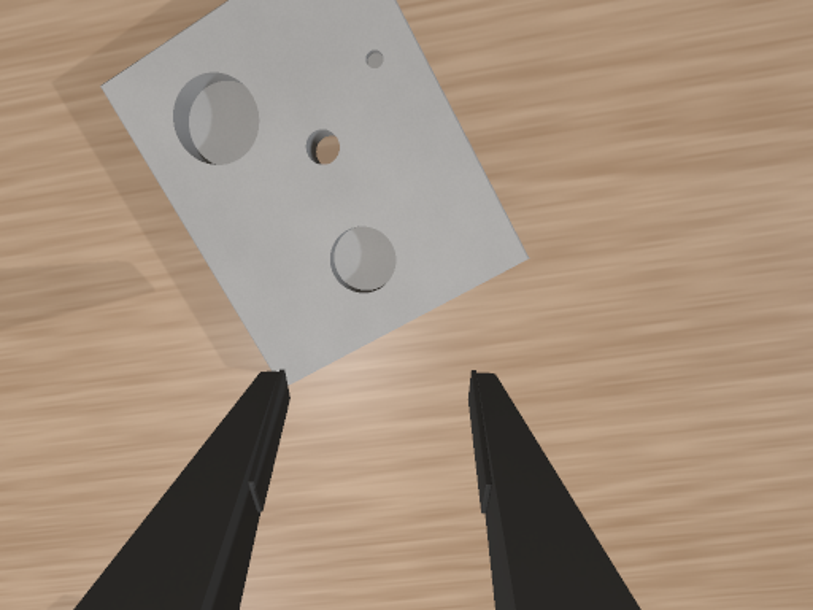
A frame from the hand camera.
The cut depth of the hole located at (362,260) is 7 mm.
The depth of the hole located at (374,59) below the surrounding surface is 3 mm.
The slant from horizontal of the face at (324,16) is 0°.
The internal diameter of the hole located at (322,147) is 11 mm.
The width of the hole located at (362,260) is 21 mm.
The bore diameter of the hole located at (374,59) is 5 mm.
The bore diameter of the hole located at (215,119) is 28 mm.
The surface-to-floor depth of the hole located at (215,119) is 10 mm.
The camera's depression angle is 79°.
